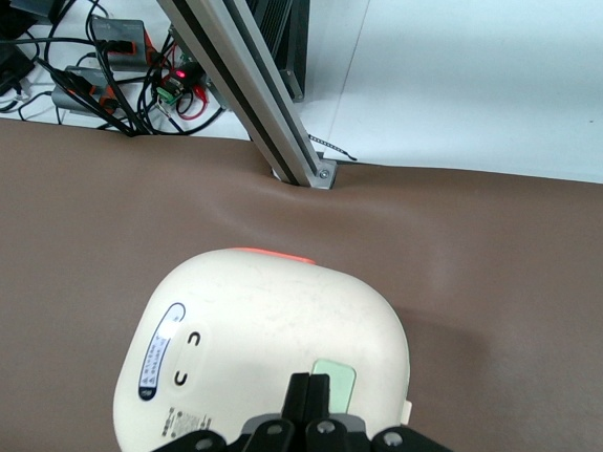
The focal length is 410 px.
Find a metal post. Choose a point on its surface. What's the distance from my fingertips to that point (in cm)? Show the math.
Where the fingertips would meet: at (315, 391), depth: about 15.5 cm
Metal post: at (217, 30), depth: about 28.3 cm
Ahead = object depth - fingertip depth = 28.3 - 15.5 = 12.8 cm
Right of the fingertips: about -7.7 cm
Down from the fingertips: about -21.0 cm
Straight-line distance = sqrt(ahead^2 + right^2 + down^2) = sqrt(12.8^2 + (-7.7)^2 + (-21.0)^2) = 25.8 cm
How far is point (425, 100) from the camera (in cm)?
51.3
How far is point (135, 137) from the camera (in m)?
0.581
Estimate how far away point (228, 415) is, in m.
0.245
